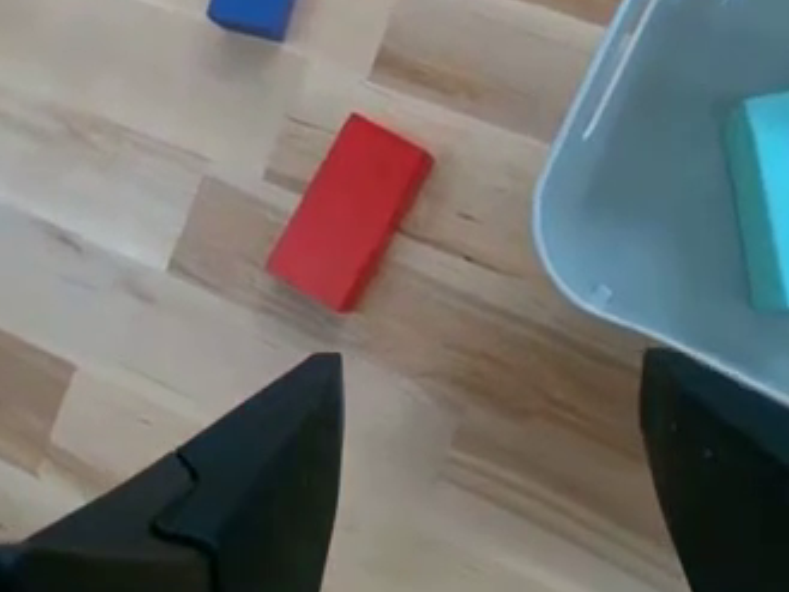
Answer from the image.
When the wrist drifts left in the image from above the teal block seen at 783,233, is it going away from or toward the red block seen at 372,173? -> toward
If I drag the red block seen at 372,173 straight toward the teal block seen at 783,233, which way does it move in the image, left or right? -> right
